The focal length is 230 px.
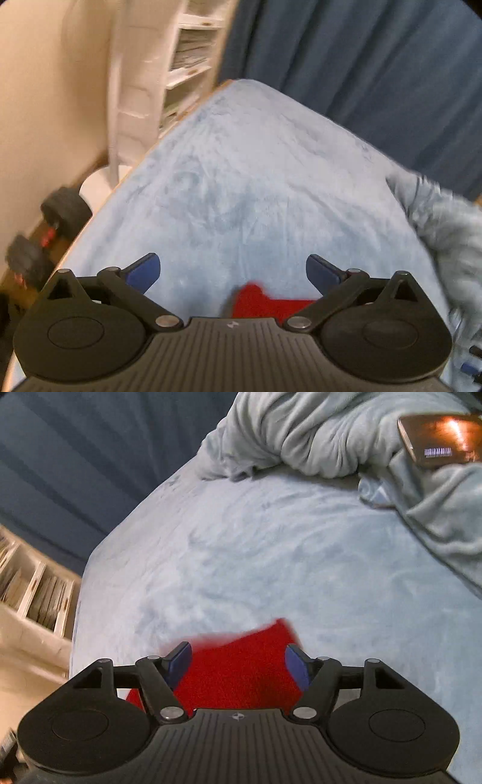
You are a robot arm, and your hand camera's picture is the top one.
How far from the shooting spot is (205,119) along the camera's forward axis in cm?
62.0

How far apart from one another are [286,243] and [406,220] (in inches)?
24.79

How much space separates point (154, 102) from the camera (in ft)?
2.390

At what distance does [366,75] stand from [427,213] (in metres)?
0.712

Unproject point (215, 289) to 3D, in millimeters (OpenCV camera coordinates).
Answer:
(-28, 127, 307)

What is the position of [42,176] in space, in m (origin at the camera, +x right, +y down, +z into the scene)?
(-0.644, -0.082, 0.549)

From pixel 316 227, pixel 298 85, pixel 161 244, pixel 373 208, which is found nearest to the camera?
pixel 161 244

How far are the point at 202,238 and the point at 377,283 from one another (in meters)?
0.300

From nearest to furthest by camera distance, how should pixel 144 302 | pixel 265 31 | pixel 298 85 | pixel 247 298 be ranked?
pixel 144 302 → pixel 247 298 → pixel 265 31 → pixel 298 85

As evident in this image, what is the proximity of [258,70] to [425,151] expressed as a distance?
3.434ft

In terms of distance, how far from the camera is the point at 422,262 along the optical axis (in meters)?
0.548

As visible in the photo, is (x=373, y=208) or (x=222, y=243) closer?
(x=222, y=243)

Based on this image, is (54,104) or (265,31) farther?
(265,31)

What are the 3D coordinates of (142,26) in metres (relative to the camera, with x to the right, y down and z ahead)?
(-0.299, -0.565, 0.516)

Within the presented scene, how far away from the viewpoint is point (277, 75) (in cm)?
98.3

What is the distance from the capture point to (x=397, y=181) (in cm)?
78.6

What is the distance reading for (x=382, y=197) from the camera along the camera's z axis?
2.352ft

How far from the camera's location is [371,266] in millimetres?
454

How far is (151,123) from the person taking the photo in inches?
31.13

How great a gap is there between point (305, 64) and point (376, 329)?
1124mm

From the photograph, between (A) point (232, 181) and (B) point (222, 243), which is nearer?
(B) point (222, 243)

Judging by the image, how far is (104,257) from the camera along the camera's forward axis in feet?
0.916

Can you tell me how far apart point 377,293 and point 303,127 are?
86.6 centimetres
